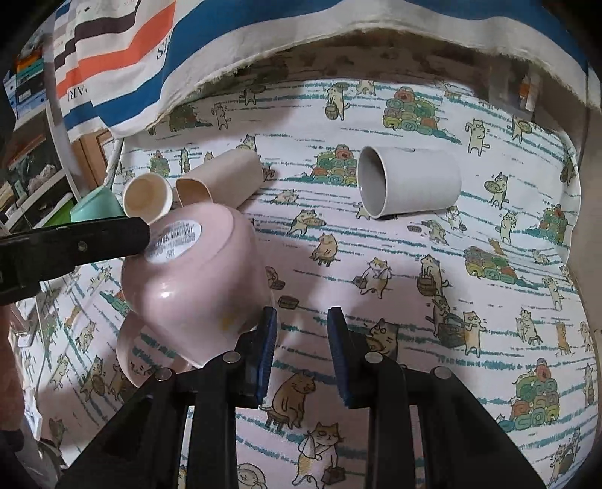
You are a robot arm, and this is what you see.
Prompt: Is the distance from the camera to the spot at pixel <384, 268> smaller than the distance from the camera to the spot at pixel <359, 125>? Write 1 for yes and 0 for no.
Response: 1

Prompt: So how far away from us is the spot at pixel <414, 356> in this picture (millimeters)? Reply in plain English.
Response: About 137 mm.

Prompt: Distance from camera to the spot at pixel <210, 288>: does it exceed 40 mm? Write 1 for yes and 0 for no.
Response: 1

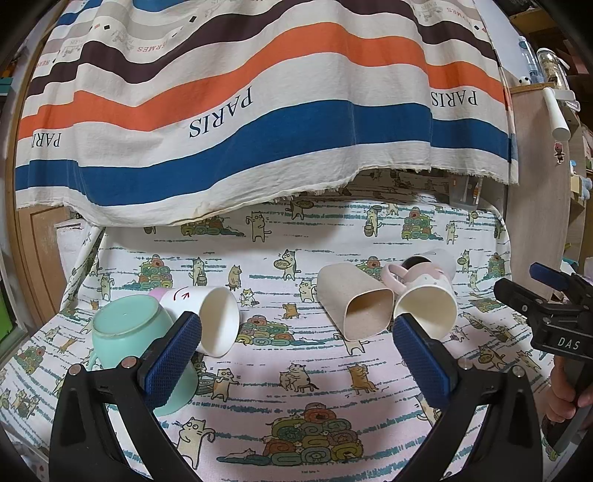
Prompt: So how far away from us is the spot at pixel <184, 75> in this picture (millimeters)? Reply in plain English.
Response: About 262 mm.

Prompt: Distance from camera to the spot at pixel <414, 123>: does it exceed 630 mm? Write 1 for yes and 0 for no.
Response: 0

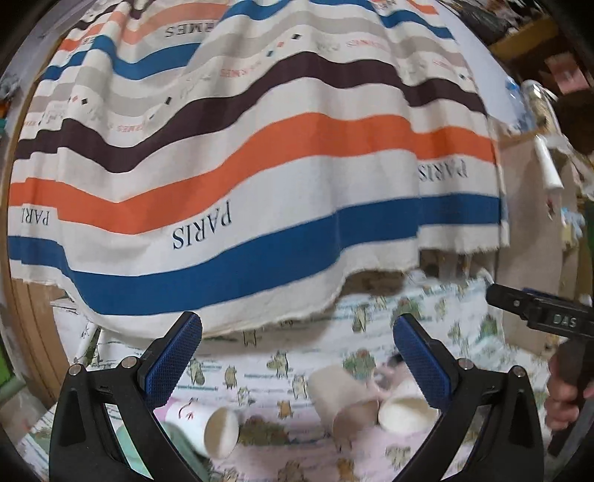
Prompt: So how far away from us is the spot at pixel <360, 424> in this picture (millimeters)? Reply in plain English.
Response: About 250 mm.

Prompt: Distance from camera to the spot at pixel <273, 170>: does it exceed 610 mm? Write 1 for yes and 0 for no.
Response: 0

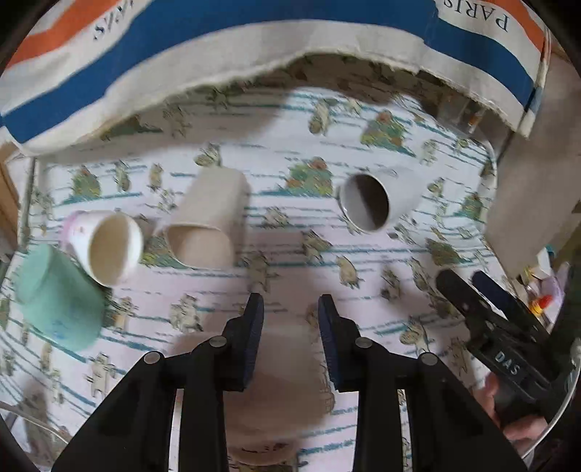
Prompt: So how far away from us is the spot at pixel <446, 262> in this picture (millimeters)? Reply in plain English.
Response: About 286 mm.

Prompt: Distance from camera to the spot at pixel <313, 64>: does it exceed 670 mm? Write 1 for yes and 0 for no.
Response: 0

